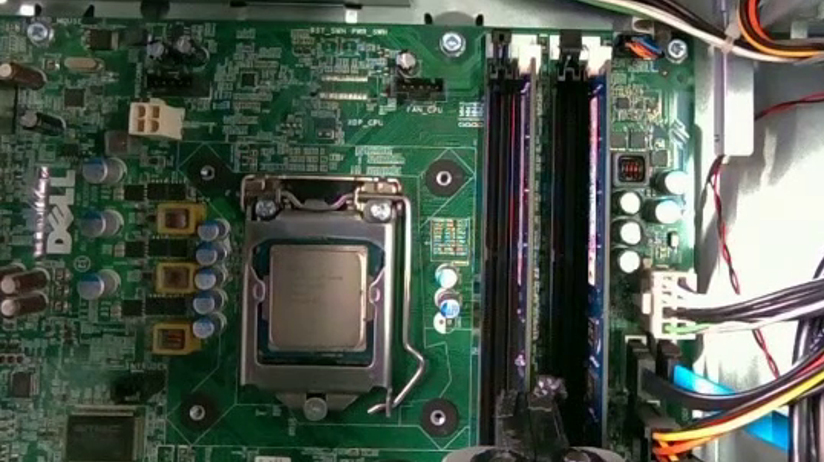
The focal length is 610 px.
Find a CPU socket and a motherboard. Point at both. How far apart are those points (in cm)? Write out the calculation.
CPU socket: at (328, 239), depth: about 18.8 cm
Motherboard: at (294, 244), depth: about 18.7 cm
Offset in the image plane: about 1.0 cm
Depth offset = 18.8 - 18.7 = 0.1 cm
Distance = sqrt(offset in the image plane^2 + depth offset^2) = sqrt(1.0^2 + 0.1^2) = 1.0 cm
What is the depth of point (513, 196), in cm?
19.1
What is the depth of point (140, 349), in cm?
19.0
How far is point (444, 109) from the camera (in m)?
0.20
